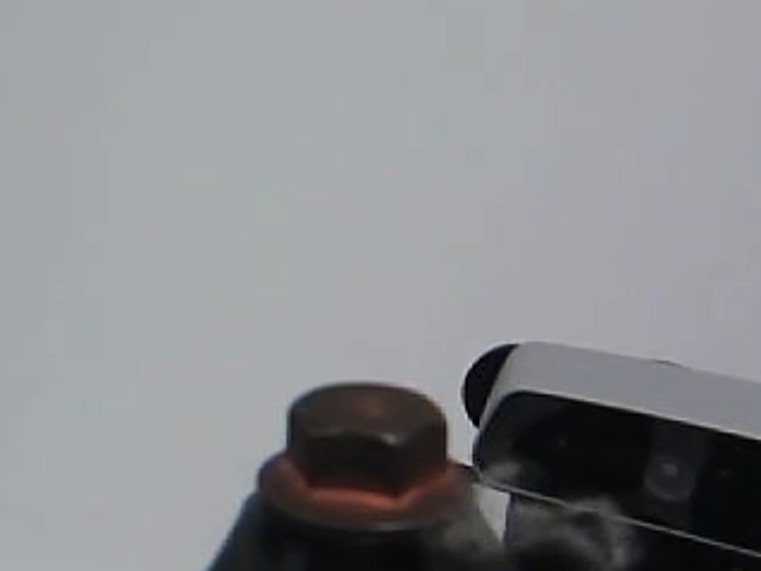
The camera sees the bolt at a depth of 4 inches.
